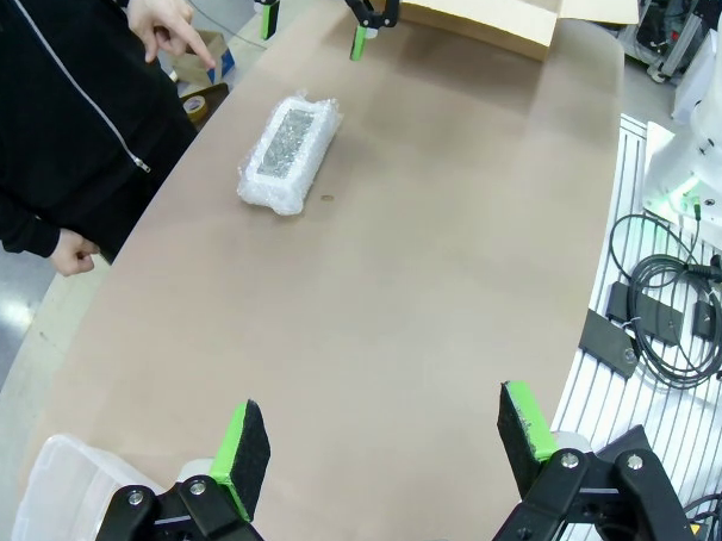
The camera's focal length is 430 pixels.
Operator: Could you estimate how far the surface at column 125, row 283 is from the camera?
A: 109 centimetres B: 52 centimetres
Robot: B
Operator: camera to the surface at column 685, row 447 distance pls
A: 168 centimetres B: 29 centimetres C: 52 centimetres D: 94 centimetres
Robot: C
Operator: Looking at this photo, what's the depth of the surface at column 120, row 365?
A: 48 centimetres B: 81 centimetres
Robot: A
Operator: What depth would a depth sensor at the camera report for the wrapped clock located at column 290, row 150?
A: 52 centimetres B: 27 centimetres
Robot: A
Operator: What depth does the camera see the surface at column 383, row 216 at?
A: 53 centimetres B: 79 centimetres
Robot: A
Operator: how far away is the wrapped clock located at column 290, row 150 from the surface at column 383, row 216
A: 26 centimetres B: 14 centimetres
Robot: B
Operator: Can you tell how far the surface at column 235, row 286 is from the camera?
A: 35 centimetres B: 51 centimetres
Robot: B
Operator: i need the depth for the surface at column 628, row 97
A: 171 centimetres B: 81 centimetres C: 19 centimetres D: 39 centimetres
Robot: A
